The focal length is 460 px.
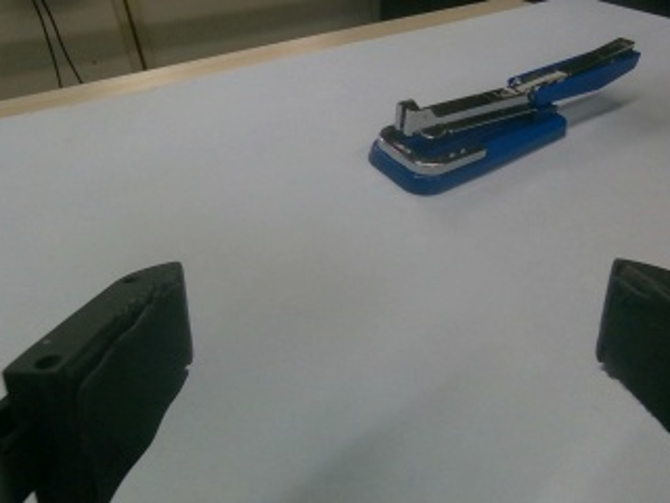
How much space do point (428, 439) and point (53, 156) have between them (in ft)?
0.910

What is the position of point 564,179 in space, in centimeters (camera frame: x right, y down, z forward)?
(13.5, -4.3, 26.3)

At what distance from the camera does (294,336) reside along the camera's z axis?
0.183 metres

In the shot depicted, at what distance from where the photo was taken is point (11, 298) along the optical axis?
20.1cm

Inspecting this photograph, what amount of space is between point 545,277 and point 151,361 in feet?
0.588

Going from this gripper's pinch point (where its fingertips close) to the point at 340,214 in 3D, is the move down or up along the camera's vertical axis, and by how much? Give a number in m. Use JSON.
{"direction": "up", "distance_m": 0.027}

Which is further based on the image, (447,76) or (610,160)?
(447,76)

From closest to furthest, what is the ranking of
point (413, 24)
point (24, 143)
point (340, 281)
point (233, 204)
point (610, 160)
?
point (340, 281)
point (233, 204)
point (610, 160)
point (24, 143)
point (413, 24)

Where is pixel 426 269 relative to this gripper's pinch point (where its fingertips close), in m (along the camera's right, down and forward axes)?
(0.030, 0.001, 0.097)

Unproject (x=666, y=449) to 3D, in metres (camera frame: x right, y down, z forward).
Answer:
(0.110, 0.065, 0.146)

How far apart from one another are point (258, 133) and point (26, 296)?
0.168m

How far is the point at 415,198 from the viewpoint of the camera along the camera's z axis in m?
0.251

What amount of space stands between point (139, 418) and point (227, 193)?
193 millimetres

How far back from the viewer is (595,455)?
145 millimetres

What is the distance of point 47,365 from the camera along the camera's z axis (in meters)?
0.062

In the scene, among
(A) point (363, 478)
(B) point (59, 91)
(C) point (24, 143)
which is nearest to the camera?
(A) point (363, 478)

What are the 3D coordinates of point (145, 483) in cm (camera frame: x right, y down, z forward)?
(-5.9, 7.2, 14.2)

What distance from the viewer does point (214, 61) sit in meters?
0.468

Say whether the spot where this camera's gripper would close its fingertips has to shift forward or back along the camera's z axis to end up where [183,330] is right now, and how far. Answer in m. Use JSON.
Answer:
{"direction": "back", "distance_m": 0.024}

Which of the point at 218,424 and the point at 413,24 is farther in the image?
the point at 413,24

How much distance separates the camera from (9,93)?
3.850ft

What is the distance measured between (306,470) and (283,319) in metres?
0.062

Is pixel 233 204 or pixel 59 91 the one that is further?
pixel 59 91

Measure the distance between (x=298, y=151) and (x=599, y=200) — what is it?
0.179 metres

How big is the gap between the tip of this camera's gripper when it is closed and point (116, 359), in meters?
0.064

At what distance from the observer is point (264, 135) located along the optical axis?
30.6 centimetres

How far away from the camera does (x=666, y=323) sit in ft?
0.242
